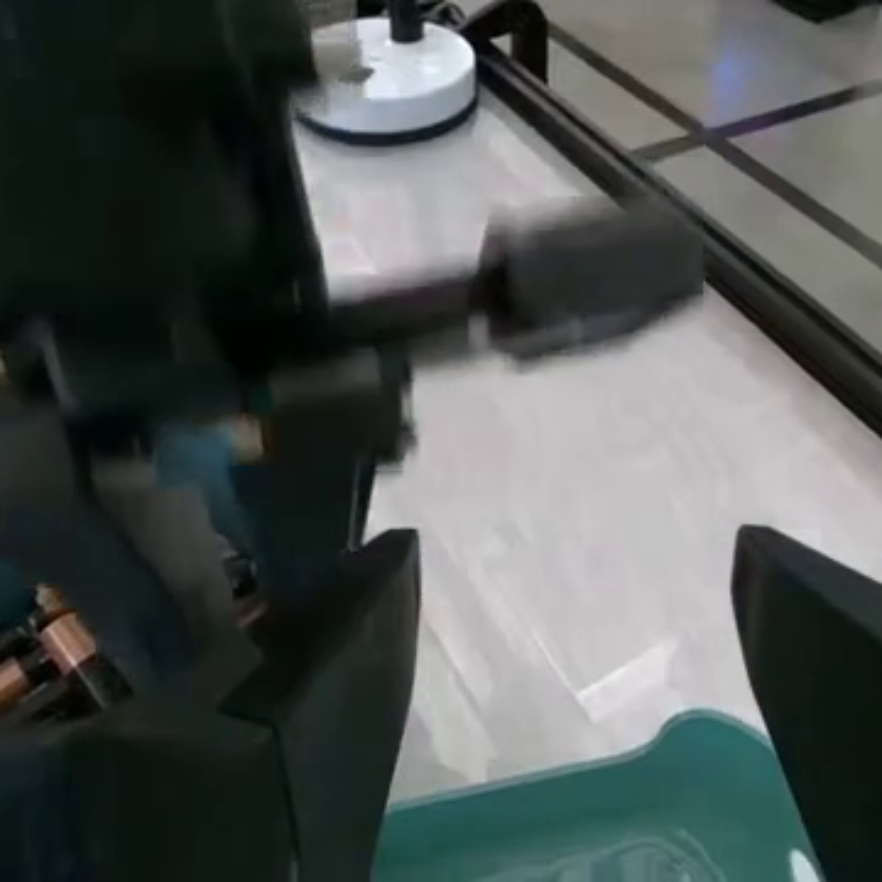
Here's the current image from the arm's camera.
Is the green tray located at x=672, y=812 leftward or rightward of the gripper?
Right.
